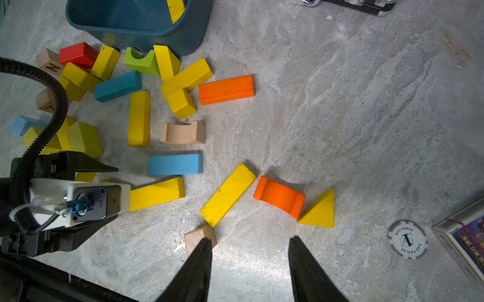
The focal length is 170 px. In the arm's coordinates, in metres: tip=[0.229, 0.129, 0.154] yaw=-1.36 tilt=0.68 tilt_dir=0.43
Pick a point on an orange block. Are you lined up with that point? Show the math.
Orange block: at (273, 192)
Going straight down, the gripper lands at: (263, 210)
Gap right in the image: about 0.014 m
Gap up in the image: about 0.025 m
Image right, in the arm's axes = (cos(yaw), sin(yaw)) = (cos(-1.36), sin(-1.36)) = (0.209, -0.978)
Image up, in the arm's axes = (-sin(yaw), cos(yaw)) = (0.978, 0.209)
Move = gap right * image right + gap up * image up = 0.014 * (0.209, -0.978) + 0.025 * (0.978, 0.209) = (0.027, -0.008) m
Target = tip + move = (0.229, 0.129) + (0.027, -0.008) = (0.256, 0.121) m
Length of the move = sqrt(0.027^2 + (-0.008)^2) = 0.028 m
Lined up (within 0.02 m)? 0.028 >= 0.02, so no
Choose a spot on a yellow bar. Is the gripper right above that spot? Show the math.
Yellow bar: at (140, 104)
Going straight down, the gripper lands at: (263, 210)
Gap right in the image: about -0.211 m
Gap up in the image: about 0.161 m
Image right, in the arm's axes = (cos(yaw), sin(yaw)) = (cos(-1.36), sin(-1.36)) = (0.209, -0.978)
Image up, in the arm's axes = (-sin(yaw), cos(yaw)) = (0.978, 0.209)
Move = gap right * image right + gap up * image up = -0.211 * (0.209, -0.978) + 0.161 * (0.978, 0.209) = (0.113, 0.240) m
Target = tip + move = (0.229, 0.129) + (0.113, 0.240) = (0.342, 0.369) m
Length of the move = sqrt(0.113^2 + 0.240^2) = 0.265 m
Lined up (within 0.02 m)? 0.265 >= 0.02, so no
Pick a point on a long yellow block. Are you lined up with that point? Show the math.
Long yellow block: at (241, 178)
Going straight down, the gripper lands at: (263, 210)
Gap right in the image: about -0.030 m
Gap up in the image: about 0.041 m
Image right, in the arm's axes = (cos(yaw), sin(yaw)) = (cos(-1.36), sin(-1.36)) = (0.209, -0.978)
Image up, in the arm's axes = (-sin(yaw), cos(yaw)) = (0.978, 0.209)
Move = gap right * image right + gap up * image up = -0.030 * (0.209, -0.978) + 0.041 * (0.978, 0.209) = (0.034, 0.038) m
Target = tip + move = (0.229, 0.129) + (0.034, 0.038) = (0.263, 0.167) m
Length of the move = sqrt(0.034^2 + 0.038^2) = 0.051 m
Lined up (within 0.02 m)? 0.051 >= 0.02, so no
